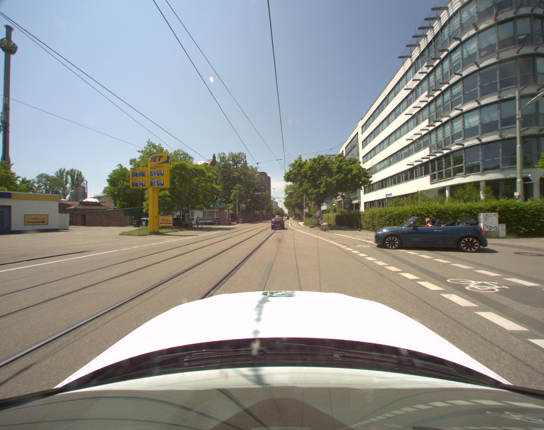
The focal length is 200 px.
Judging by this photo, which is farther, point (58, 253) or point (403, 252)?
point (58, 253)

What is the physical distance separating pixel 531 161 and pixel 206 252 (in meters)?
24.7

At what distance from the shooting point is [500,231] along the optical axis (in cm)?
1116

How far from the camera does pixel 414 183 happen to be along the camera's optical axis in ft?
81.9

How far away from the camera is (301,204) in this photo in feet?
194

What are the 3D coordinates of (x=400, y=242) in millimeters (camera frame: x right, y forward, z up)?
(5382, 8793, -1211)

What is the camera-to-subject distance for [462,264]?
5893 millimetres

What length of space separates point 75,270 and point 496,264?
12588 millimetres

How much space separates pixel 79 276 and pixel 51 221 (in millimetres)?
29348

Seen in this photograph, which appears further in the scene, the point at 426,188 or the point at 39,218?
the point at 39,218

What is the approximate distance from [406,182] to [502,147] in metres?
10.5

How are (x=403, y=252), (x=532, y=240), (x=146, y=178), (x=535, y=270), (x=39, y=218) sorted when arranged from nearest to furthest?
(x=535, y=270)
(x=403, y=252)
(x=532, y=240)
(x=146, y=178)
(x=39, y=218)

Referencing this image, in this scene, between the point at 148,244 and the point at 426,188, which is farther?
the point at 426,188

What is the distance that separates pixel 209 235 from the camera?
19.6 meters

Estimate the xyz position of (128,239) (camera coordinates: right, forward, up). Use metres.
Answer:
(-12.14, 16.78, -2.07)

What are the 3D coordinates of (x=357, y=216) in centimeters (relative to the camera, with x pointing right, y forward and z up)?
(866, 2167, -33)

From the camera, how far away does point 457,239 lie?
774 cm

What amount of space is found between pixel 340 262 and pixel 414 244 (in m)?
4.21

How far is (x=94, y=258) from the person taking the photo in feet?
27.5

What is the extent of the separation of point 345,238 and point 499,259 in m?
7.77

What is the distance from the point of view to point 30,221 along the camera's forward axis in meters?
23.5

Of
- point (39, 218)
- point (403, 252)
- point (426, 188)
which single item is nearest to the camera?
point (403, 252)

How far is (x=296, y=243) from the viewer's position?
1163 centimetres
